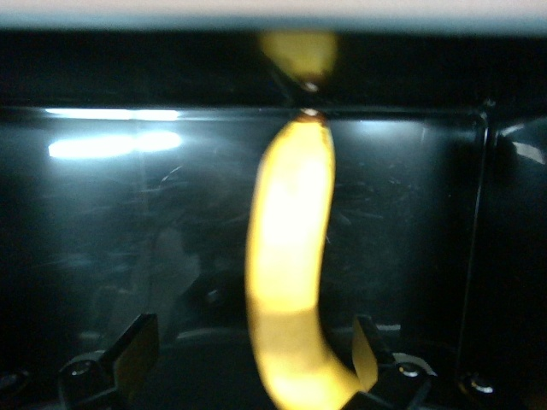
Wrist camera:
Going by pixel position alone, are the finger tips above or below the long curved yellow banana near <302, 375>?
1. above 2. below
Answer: 1.
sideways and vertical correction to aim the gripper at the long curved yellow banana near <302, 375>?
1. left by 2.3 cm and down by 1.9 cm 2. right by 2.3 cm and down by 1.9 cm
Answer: 2.
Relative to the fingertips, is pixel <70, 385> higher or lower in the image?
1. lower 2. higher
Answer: 1.
